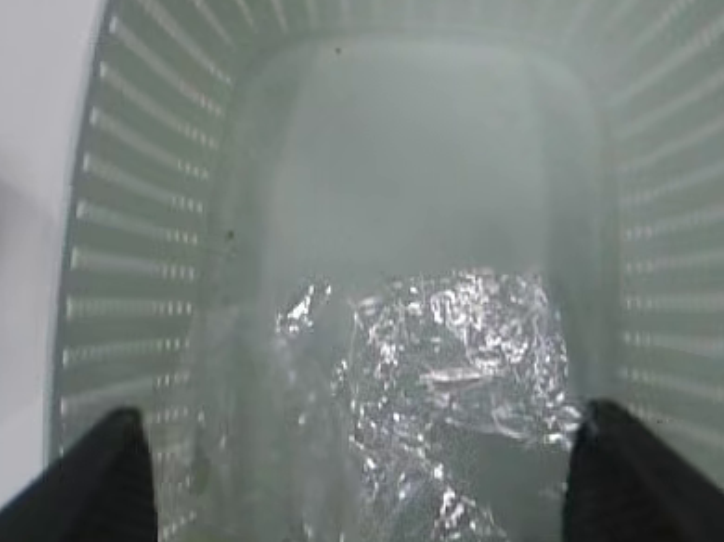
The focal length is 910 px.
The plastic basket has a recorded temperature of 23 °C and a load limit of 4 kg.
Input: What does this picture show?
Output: A robot gripper's two dark fingers are over a pale grey-green plastic basket with slotted sides, which holds a crumpled piece of clear, shiny plastic.
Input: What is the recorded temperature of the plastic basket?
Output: The recorded temperature of the plastic basket is 23 °C.
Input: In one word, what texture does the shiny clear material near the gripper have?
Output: Crinkled
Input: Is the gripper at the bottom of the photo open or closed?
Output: It is open.
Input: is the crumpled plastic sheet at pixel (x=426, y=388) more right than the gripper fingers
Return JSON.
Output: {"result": true}
